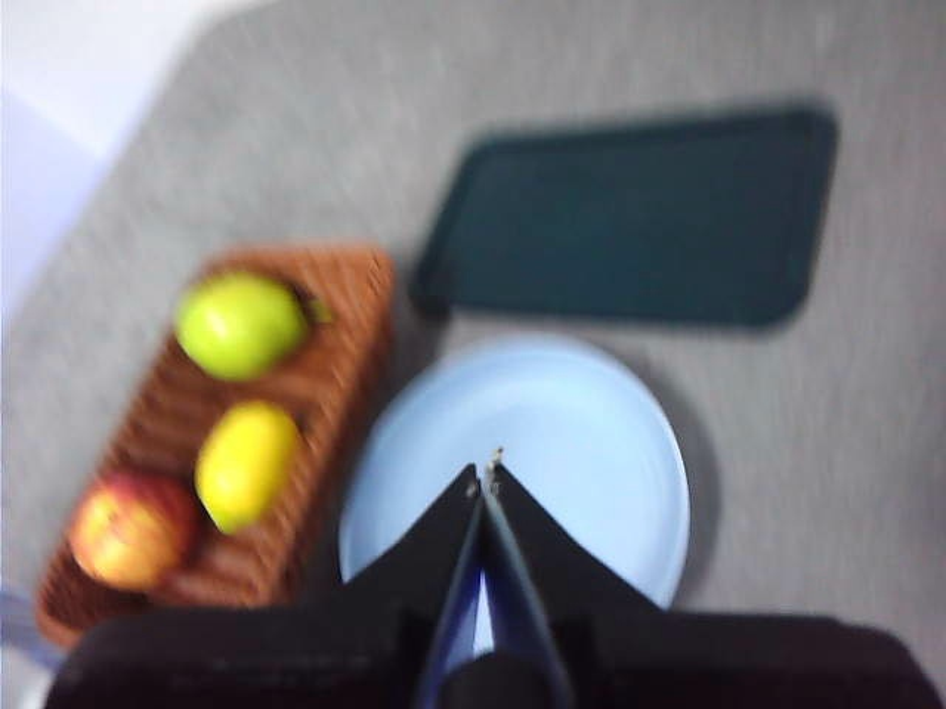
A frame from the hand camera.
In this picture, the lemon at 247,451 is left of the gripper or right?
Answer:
That's left.
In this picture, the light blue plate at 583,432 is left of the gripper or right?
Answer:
That's right.
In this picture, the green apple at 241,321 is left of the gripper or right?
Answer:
That's left.
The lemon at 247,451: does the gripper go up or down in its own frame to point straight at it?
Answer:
For pointing at the lemon at 247,451, the required vertical shift in the gripper's own frame is down.
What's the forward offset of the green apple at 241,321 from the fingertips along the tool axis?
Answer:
Estimated 32.6 cm.
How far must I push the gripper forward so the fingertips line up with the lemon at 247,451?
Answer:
That'd be 25.6 cm.
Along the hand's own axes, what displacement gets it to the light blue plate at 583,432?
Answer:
You'd move 5.5 cm to the right, 10.6 cm down and 23.0 cm forward.
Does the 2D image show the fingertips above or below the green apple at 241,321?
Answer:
The fingertips appear below the green apple at 241,321 in the 2D image.
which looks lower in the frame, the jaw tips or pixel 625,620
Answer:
In the frame, pixel 625,620 appears lower than the jaw tips.
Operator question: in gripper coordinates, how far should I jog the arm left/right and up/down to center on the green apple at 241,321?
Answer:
Aligning the claw with the green apple at 241,321 in the end effector's frame takes 16.5 cm to the left and 7.2 cm down.
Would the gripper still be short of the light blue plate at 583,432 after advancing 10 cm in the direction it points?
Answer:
Yes.
